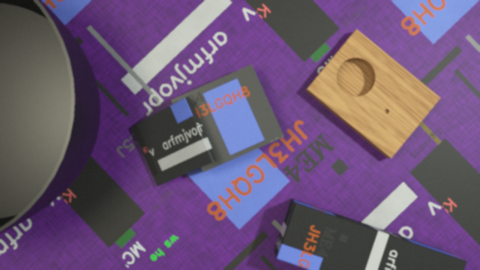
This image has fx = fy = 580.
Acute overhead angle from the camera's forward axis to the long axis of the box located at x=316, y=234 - 70°
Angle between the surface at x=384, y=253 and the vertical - 90°
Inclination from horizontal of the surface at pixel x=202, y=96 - 0°
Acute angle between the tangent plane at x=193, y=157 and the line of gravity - 54°
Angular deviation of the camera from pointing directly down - 1°
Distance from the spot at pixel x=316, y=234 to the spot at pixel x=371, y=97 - 14 cm
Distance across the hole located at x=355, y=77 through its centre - 4 cm
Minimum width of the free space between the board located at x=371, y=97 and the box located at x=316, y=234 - 7 cm
